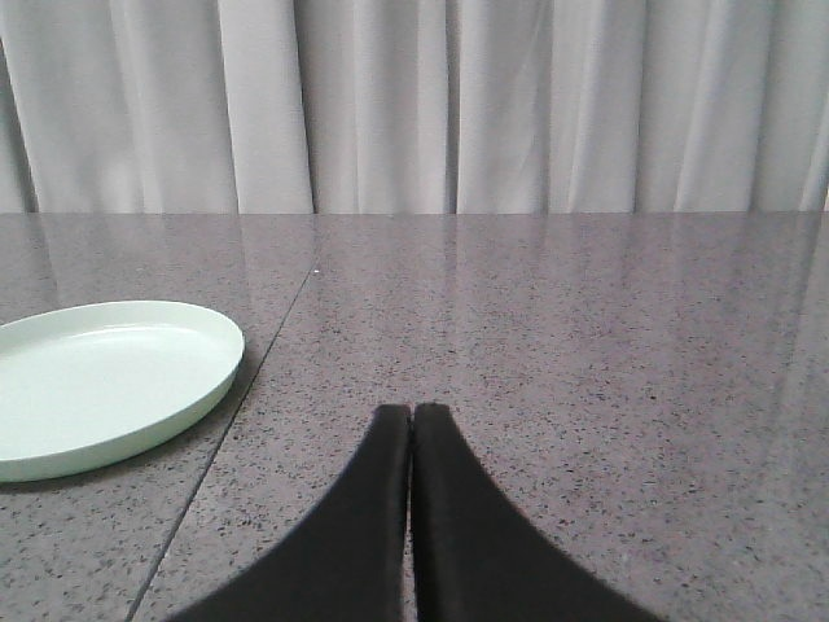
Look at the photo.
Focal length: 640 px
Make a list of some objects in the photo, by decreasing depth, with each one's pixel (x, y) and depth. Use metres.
- white curtain: [113, 105], 0.747 m
- light green plate: [83, 388], 0.377 m

